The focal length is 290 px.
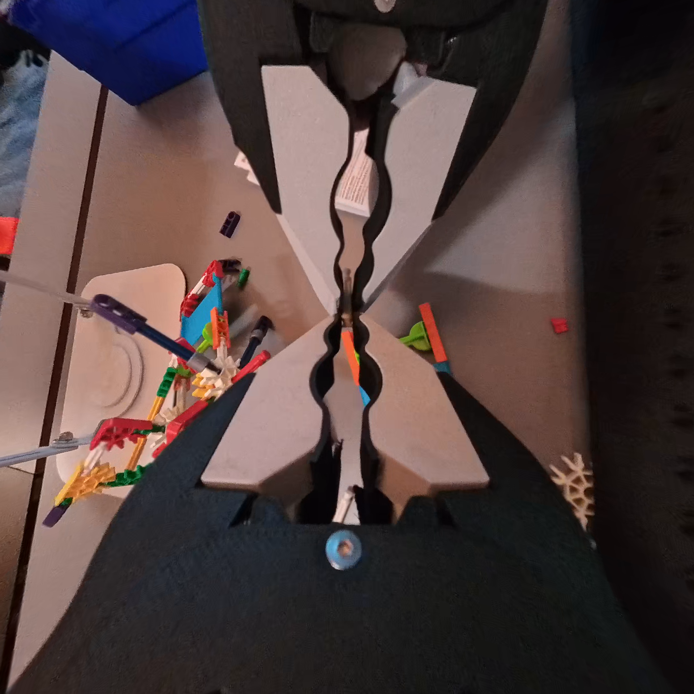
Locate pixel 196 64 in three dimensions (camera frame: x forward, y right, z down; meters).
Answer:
(0.309, -0.160, -0.299)

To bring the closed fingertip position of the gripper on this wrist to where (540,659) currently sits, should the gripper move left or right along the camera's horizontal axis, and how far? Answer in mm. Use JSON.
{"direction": "right", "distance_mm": 25}

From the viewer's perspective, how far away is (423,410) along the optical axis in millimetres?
81

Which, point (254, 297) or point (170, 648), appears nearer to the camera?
point (170, 648)

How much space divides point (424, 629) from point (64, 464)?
1.380 ft

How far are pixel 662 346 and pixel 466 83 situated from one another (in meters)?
0.142

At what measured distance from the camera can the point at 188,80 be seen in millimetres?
326

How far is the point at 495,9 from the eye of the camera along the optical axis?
0.247 ft

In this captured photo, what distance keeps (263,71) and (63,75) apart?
636mm

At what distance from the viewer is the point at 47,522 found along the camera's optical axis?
18.8cm

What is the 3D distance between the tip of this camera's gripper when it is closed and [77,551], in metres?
0.373

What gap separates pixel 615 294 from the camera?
0.481 feet

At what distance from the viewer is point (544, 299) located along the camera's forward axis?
17.2 centimetres

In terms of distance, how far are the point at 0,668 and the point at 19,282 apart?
41.5cm

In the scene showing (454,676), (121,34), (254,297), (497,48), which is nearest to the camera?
(454,676)

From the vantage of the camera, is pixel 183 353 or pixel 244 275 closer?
pixel 183 353

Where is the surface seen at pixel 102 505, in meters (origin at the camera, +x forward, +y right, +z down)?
(0.286, -0.240, 0.155)

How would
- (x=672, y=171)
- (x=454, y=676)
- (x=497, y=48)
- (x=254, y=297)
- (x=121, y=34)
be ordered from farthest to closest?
(x=121, y=34) > (x=254, y=297) > (x=672, y=171) > (x=497, y=48) > (x=454, y=676)

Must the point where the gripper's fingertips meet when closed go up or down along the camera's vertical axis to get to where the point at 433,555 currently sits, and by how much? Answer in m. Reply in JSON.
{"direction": "down", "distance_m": 0.050}

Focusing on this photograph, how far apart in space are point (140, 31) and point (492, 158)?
1.145ft

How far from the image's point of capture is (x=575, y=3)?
181 millimetres

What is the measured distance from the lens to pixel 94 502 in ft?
0.955

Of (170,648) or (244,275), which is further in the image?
(244,275)

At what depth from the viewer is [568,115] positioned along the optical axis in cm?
18.0

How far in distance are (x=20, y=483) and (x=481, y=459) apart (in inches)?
20.31

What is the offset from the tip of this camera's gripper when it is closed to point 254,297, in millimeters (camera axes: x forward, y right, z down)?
(100, -80, -28)

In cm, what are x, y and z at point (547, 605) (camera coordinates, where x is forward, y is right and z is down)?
(4.3, 3.0, 3.8)
